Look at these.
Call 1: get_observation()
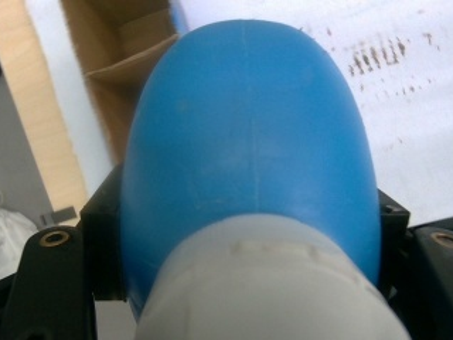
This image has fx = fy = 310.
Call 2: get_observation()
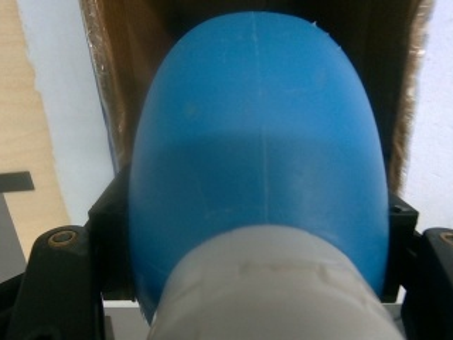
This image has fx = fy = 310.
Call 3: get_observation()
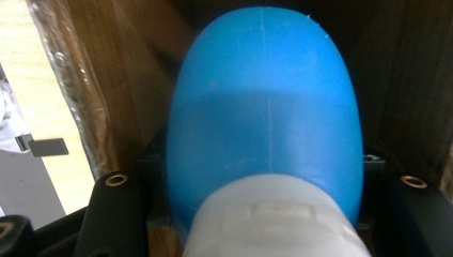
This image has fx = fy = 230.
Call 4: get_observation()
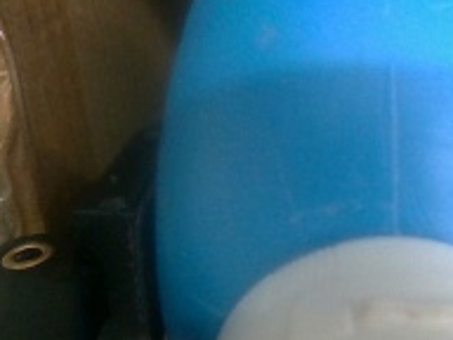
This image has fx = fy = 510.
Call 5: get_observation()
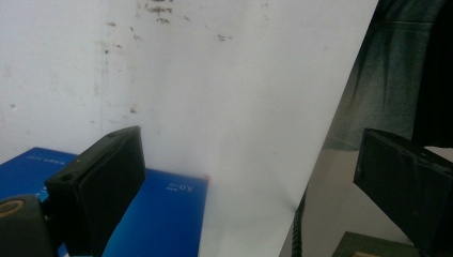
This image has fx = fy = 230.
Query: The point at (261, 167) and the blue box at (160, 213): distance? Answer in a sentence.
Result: Measured in 3D, the distance from the point at (261, 167) to the blue box at (160, 213) is 14.6 centimeters.
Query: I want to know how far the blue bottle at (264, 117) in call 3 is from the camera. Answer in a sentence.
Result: The distance from the camera to the blue bottle at (264, 117) in call 3 is 6.7 centimeters.
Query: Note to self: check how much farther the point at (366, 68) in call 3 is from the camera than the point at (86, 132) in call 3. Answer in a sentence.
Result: The point at (366, 68) in call 3 is more remote from the camera than the point at (86, 132) in call 3 by 3.3 centimeters.
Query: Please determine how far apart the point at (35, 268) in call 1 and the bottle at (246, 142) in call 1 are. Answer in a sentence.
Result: The direct distance between the point at (35, 268) in call 1 and the bottle at (246, 142) in call 1 works out to 5.1 centimeters.
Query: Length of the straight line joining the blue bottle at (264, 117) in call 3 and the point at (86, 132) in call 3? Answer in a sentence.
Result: Going straight from the blue bottle at (264, 117) in call 3 to the point at (86, 132) in call 3 covers 4.9 centimeters.
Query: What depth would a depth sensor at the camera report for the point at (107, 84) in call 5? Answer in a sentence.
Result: In camera coordinates, the point at (107, 84) in call 5 has a depth of 28.7 centimeters.
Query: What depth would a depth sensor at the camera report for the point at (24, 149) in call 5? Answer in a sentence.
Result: From the look of it, the point at (24, 149) in call 5 is 32.0 centimeters from the camera.
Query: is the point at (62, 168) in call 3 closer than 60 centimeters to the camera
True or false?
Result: True.
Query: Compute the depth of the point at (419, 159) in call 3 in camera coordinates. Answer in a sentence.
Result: The distance from the camera to the point at (419, 159) in call 3 is 6.2 centimeters.
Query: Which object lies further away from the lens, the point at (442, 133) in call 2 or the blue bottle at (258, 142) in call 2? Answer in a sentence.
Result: Comparing the point at (442, 133) in call 2 with the blue bottle at (258, 142) in call 2, the object at greater depth is the point at (442, 133) in call 2.
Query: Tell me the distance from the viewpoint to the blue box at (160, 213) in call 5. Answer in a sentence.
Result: Along the camera's viewing axis, the blue box at (160, 213) in call 5 is 26.2 centimeters out.
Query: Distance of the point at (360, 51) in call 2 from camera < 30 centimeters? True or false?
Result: True.
